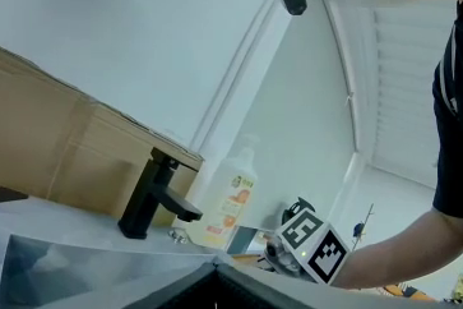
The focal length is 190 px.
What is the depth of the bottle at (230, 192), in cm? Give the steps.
Actual span: about 10.2 cm
Endpoints: (211, 182), (247, 201)
Span in pixels = sqrt((247 - 211)^2 + (201 - 182)^2) = 41 px
Distance = focal length * actual span / span in pixels = 190 * 10.2 / 41 = 47.3 cm
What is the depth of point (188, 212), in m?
0.257
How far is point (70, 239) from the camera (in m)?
0.233
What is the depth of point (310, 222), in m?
0.243
